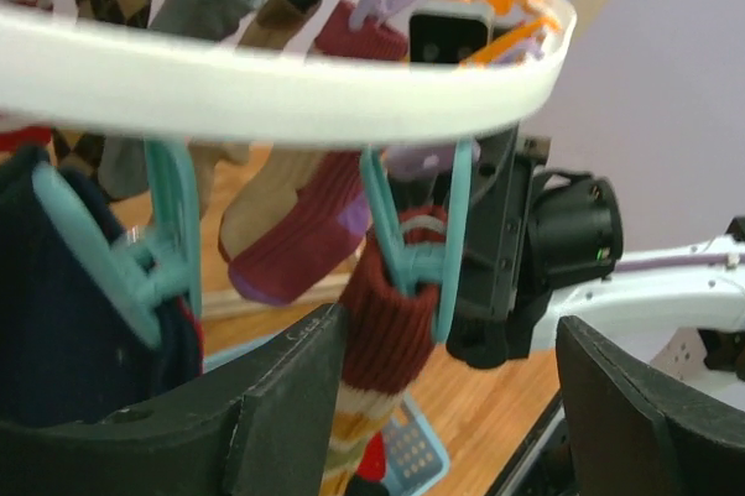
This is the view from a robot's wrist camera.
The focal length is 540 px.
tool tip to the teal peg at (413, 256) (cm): 3.0
